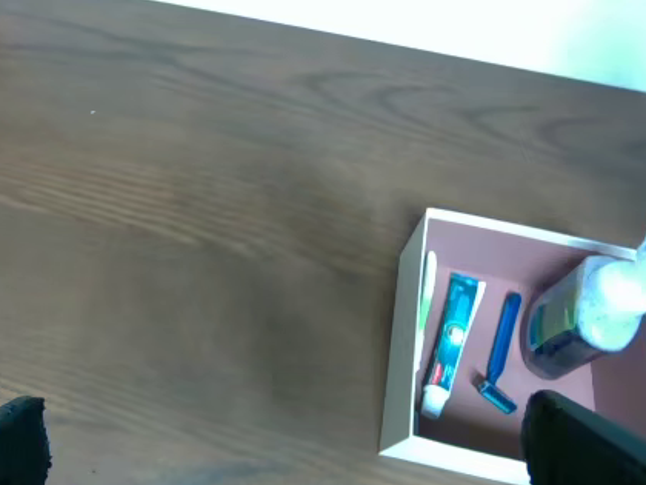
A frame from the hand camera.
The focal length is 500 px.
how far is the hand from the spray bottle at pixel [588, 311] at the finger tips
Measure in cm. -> The gap between the jaw tips and the spray bottle at pixel [588, 311] is about 36 centimetres.
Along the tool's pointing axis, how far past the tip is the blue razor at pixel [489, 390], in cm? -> Depth-wise, along the approach, the blue razor at pixel [489, 390] lies in front of the fingers by 26 centimetres.
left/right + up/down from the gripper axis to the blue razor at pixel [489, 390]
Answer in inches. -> To center the blue razor at pixel [489, 390] on the tool axis, the gripper moves 7 inches right and 9 inches down.
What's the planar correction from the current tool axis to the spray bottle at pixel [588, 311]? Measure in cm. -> To line the gripper up with the spray bottle at pixel [588, 311] in its own frame, it should move 23 centimetres right and 14 centimetres down.
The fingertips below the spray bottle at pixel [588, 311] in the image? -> Yes.
